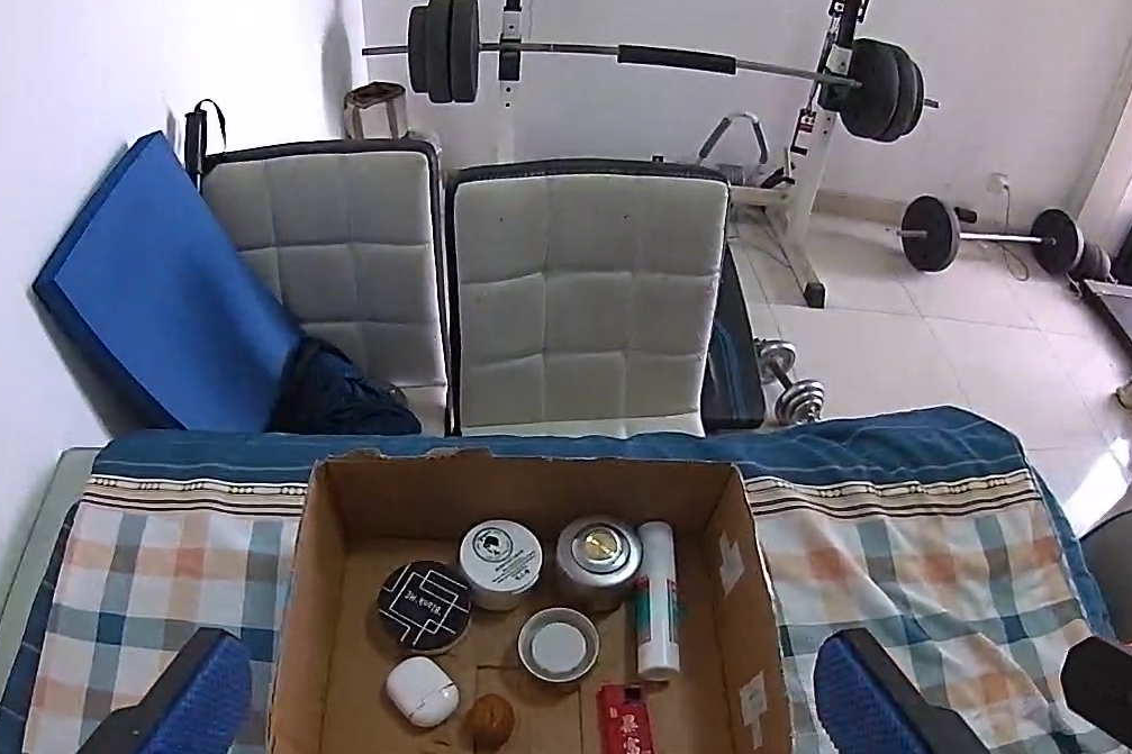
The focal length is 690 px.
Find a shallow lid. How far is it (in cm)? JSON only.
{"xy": [559, 643], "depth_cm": 52.4}
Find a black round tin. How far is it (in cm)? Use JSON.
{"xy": [425, 603], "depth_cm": 52.8}
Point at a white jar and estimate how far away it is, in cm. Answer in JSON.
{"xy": [499, 557], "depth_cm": 55.0}
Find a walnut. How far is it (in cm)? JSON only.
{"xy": [491, 720], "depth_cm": 47.7}
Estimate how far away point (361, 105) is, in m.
1.811
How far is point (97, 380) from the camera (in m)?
0.751
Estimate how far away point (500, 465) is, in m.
0.536
